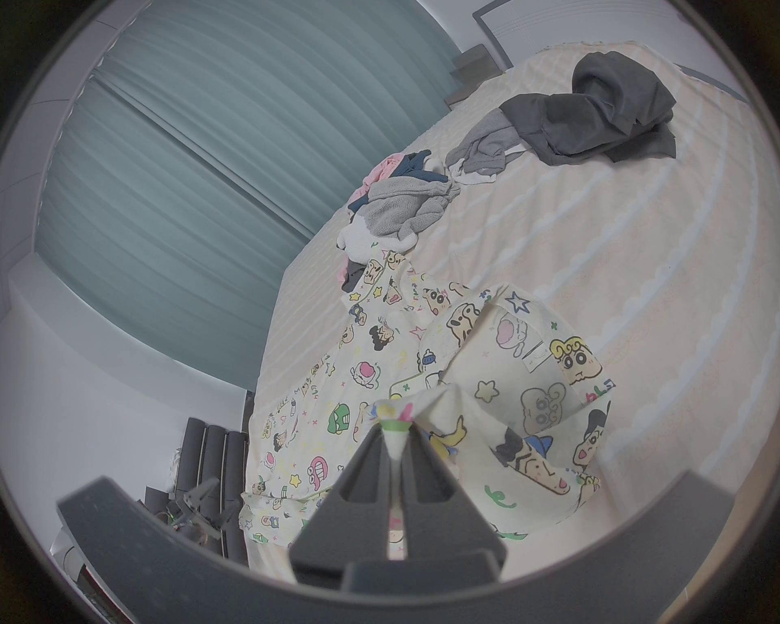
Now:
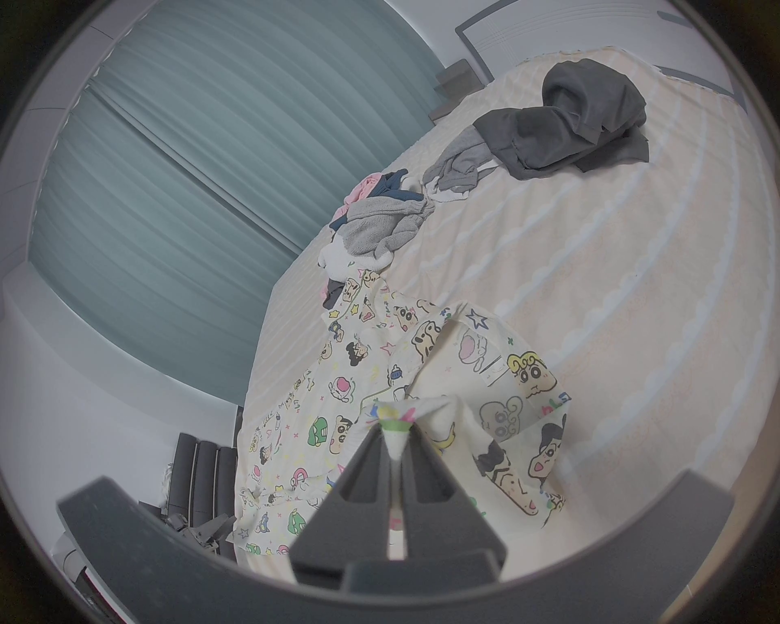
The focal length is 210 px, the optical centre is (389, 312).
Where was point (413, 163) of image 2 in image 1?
[432, 146]
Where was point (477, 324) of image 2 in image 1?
[517, 308]
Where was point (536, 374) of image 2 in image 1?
[582, 360]
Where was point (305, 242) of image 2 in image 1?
[317, 226]
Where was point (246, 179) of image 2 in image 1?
[257, 162]
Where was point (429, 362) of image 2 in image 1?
[465, 347]
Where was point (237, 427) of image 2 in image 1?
[246, 412]
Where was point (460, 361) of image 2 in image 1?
[498, 346]
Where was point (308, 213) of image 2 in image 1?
[321, 197]
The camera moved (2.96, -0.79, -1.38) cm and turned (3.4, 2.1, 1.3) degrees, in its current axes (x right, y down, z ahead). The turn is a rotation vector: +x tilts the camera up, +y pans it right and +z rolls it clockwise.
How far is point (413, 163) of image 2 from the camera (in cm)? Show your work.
Same point in image 1: (432, 146)
Lens distortion: too large to triangulate
Depth by eye ≈ 72.2 cm
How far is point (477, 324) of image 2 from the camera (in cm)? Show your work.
Same point in image 1: (517, 308)
Lens distortion: too large to triangulate
Depth by eye ≈ 21.0 cm
